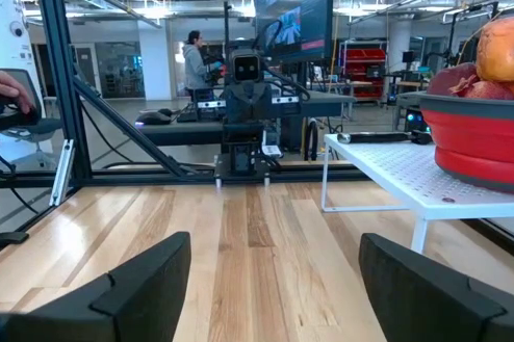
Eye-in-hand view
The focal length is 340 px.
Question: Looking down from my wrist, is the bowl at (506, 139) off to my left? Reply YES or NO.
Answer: NO

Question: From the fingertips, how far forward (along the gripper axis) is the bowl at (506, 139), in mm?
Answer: The bowl at (506, 139) is 174 millimetres ahead.

